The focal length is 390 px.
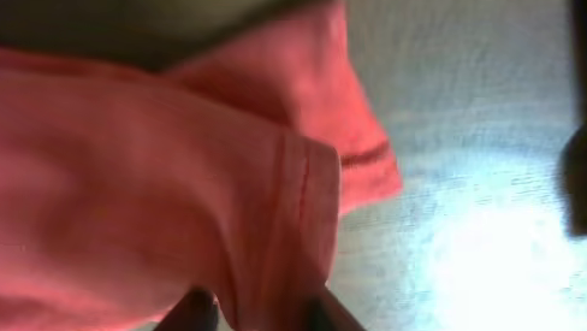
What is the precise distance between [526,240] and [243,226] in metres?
0.106

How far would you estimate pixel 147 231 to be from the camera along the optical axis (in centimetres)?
13.3

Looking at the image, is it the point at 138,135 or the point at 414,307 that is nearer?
the point at 138,135

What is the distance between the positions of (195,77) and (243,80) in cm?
1.6

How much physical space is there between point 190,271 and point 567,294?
14.3 centimetres

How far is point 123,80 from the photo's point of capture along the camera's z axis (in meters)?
0.123

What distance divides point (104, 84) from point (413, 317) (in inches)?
5.81

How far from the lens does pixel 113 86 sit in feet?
0.398

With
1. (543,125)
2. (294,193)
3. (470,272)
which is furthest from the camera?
(470,272)

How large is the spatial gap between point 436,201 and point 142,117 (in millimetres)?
107

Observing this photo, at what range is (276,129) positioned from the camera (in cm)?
12.2

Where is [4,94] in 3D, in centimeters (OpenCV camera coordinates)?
(-9.5, -2.3, 11.9)

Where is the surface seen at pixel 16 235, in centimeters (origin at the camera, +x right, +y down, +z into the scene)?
(-9.9, 2.5, 13.0)

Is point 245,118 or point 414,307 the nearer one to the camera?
point 245,118

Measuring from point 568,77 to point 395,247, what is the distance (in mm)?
80

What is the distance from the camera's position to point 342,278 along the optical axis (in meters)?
0.159

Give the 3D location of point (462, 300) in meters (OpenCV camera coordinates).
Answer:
(0.066, 0.053, 0.161)

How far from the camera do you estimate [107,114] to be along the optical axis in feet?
0.400

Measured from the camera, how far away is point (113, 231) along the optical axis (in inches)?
5.22

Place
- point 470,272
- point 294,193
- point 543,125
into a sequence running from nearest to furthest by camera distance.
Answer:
point 294,193
point 543,125
point 470,272

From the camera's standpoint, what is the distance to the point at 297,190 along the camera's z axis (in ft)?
0.381

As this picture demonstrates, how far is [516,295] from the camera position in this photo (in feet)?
0.525

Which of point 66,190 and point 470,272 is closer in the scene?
point 66,190
